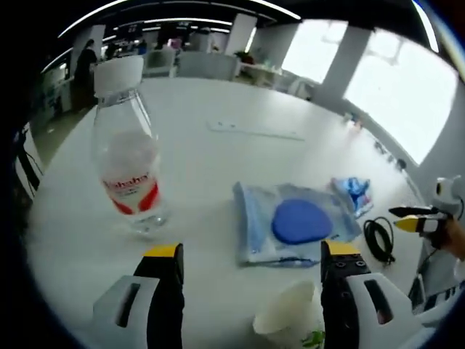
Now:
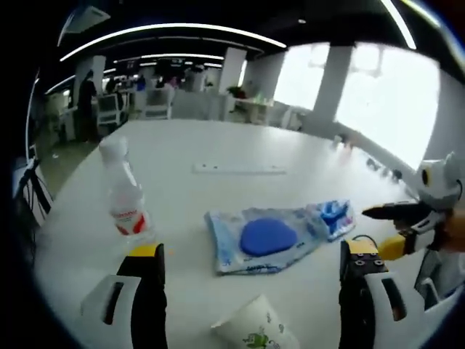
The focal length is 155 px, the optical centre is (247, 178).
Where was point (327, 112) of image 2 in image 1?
[337, 88]
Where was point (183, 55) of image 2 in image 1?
[189, 19]
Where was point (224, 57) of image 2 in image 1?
[233, 22]
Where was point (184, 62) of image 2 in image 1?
[189, 26]
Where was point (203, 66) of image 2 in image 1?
[209, 30]
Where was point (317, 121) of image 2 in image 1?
[327, 95]
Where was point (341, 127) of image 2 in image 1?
[350, 105]
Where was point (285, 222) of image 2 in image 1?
[313, 194]
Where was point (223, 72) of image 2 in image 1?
[230, 37]
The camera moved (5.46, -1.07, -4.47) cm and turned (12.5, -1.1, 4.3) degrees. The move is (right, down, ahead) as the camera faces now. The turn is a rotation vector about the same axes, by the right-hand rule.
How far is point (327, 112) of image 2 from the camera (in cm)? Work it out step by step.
Match in image 1: (337, 88)
Lens distortion: too large to triangulate
Estimated depth ≈ 247.9 cm
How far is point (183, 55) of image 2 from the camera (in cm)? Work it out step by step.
Match in image 1: (189, 19)
Lens distortion: too large to triangulate
Estimated depth ≈ 388.0 cm
